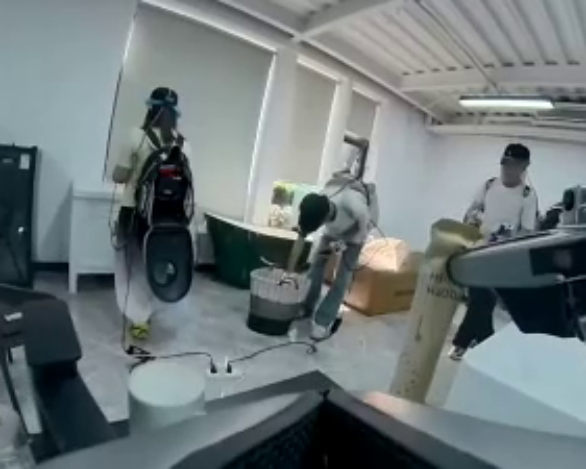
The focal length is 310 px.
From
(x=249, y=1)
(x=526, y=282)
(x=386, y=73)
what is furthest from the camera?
(x=386, y=73)

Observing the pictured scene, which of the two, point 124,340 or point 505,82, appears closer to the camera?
point 124,340

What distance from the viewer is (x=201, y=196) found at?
3.232 m

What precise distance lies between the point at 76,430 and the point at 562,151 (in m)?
4.949

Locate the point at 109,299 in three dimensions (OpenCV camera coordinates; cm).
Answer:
(-140.8, 48.9, 221.9)

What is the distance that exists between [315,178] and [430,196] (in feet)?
6.956

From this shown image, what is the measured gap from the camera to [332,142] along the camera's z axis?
13.176ft

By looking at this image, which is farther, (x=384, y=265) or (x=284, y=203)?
(x=284, y=203)

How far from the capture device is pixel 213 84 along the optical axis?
3.019 meters

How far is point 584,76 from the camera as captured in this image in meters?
2.184

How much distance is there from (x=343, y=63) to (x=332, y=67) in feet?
0.693

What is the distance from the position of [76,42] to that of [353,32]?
277.0cm

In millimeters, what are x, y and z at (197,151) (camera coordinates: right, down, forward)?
(-974, -844, 3087)

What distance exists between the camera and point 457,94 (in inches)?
157.65

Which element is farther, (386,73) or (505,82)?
(386,73)

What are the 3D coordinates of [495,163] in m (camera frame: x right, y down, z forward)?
(2.940, -1.053, 4.033)

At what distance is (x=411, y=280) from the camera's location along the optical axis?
3.124 metres

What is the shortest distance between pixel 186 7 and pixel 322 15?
1.339 m

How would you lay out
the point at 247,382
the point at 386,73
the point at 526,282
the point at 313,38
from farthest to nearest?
the point at 386,73 > the point at 313,38 > the point at 247,382 > the point at 526,282

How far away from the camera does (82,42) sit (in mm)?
2155

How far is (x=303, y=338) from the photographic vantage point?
2.261m

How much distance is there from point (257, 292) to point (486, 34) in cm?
317.8

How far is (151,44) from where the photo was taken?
2.544 meters
